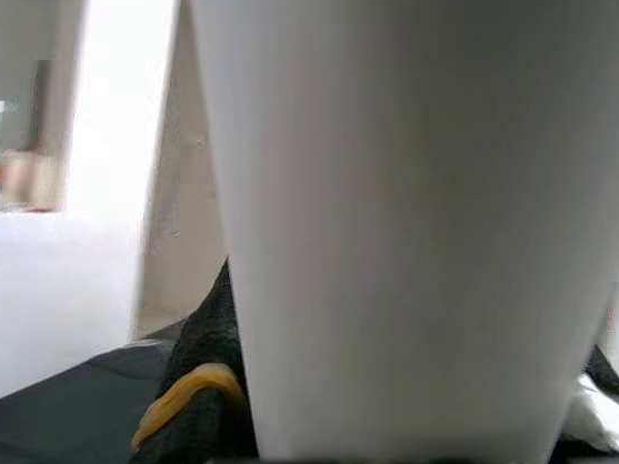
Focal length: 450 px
Could you estimate how far the spot at pixel (263,294) is from the camera? Tell me briefly.
Answer: Looks like 6.1cm.
More than 8cm between the camera and the white table leg at (412,198)? Write 1 for yes and 0 for no.
Answer: 0
Report the depth value at the spot at pixel (387,223). Tell me briefly.
Answer: About 4.9cm.
How far back from the lens is the spot at pixel (371,118)? Tell me briefly.
Answer: The camera is 4.4cm from the spot at pixel (371,118).
